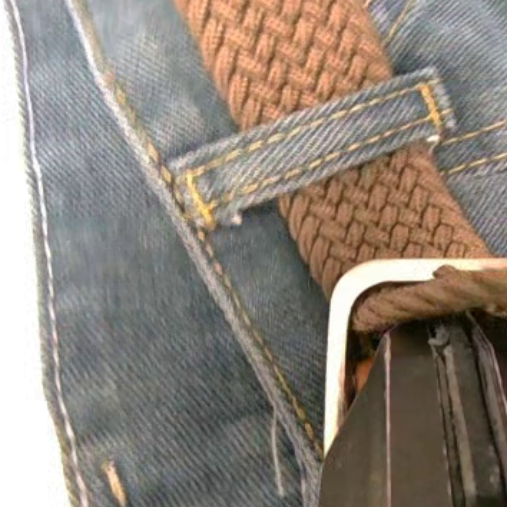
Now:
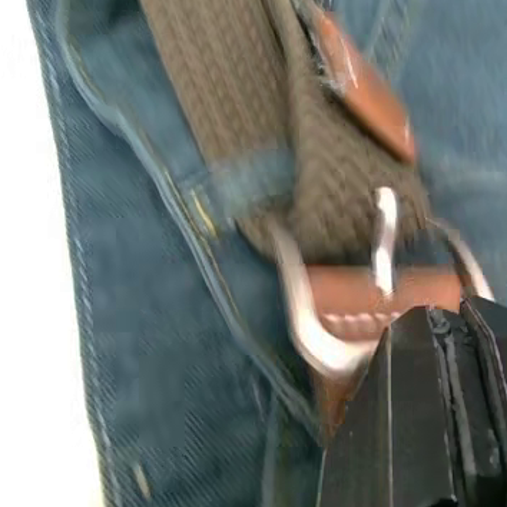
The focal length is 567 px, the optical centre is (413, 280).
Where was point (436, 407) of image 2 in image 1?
on the gripper
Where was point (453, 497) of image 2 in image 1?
on the gripper
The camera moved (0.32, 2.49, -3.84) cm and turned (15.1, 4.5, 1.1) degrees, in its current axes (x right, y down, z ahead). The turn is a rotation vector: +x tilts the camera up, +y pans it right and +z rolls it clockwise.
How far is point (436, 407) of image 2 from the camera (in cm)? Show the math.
Match in image 1: it moves with the camera, so can't triangulate
Depth by eye ≈ 6.3 cm
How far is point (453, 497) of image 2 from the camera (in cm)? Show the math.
Match in image 1: it moves with the camera, so can't triangulate
Depth by eye ≈ 5.4 cm
